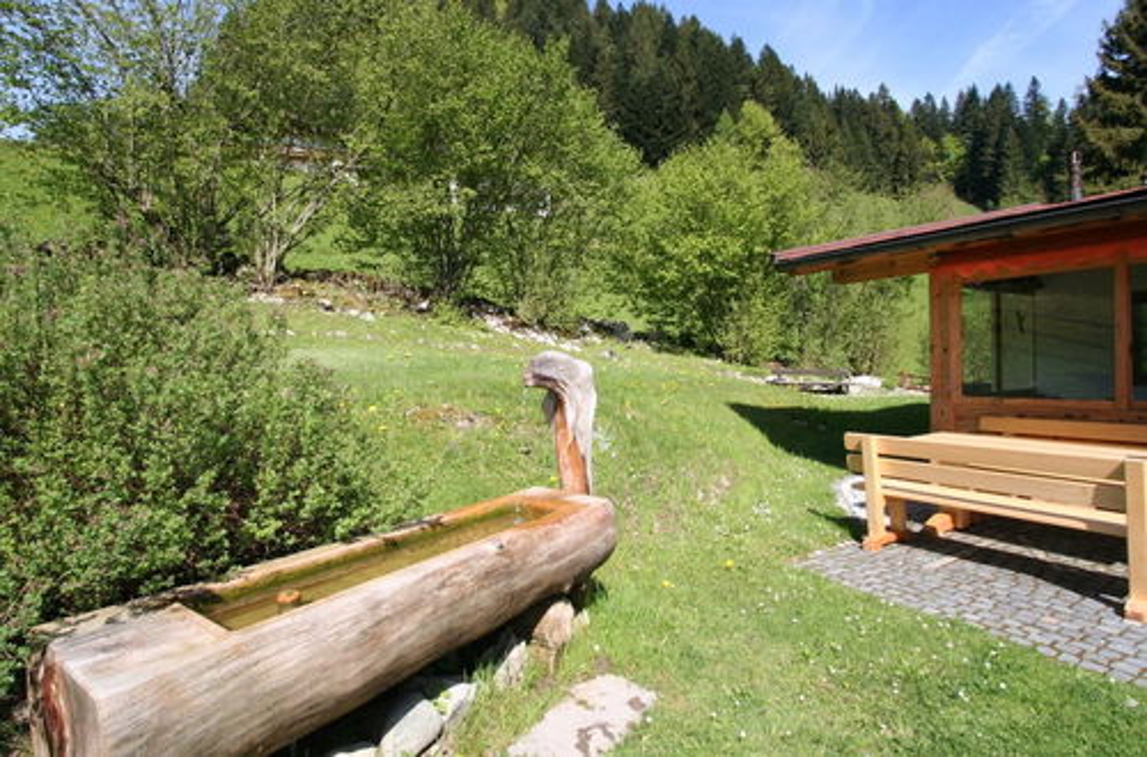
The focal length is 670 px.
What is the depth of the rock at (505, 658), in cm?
356.4
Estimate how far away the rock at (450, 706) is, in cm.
319.9
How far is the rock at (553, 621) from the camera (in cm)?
370.7
